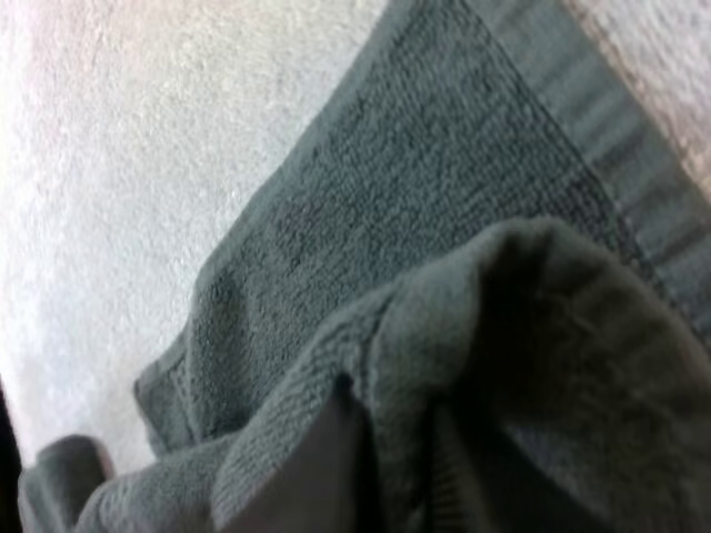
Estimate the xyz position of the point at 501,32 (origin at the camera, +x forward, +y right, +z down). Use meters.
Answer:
(0.124, 0.025, -0.044)

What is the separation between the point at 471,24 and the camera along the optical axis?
0.127 meters

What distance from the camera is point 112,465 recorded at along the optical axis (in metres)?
0.372

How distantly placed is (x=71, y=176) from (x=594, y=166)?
329 millimetres

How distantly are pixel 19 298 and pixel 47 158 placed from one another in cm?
15.1

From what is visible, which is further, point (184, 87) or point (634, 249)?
point (184, 87)

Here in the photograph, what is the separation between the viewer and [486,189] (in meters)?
0.131

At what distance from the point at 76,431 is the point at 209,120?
0.289 metres

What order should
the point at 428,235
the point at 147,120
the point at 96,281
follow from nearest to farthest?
the point at 428,235 < the point at 147,120 < the point at 96,281

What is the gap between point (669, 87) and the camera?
0.124m

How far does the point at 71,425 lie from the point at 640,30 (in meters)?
0.440

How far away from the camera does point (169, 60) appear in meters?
0.265

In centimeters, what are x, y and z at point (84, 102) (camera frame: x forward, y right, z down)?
(33.8, -13.8, -8.6)

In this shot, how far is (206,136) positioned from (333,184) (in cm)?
11.4

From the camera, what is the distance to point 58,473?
1.205ft

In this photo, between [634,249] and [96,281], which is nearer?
[634,249]

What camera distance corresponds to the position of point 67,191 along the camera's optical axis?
0.384m

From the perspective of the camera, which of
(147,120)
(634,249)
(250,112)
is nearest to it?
(634,249)

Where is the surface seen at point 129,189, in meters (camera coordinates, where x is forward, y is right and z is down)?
(0.319, -0.110, -0.041)

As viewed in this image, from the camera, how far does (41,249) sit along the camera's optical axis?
0.440m

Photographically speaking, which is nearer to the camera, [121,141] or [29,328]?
[121,141]

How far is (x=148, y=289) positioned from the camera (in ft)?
1.060

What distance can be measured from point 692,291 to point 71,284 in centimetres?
37.9
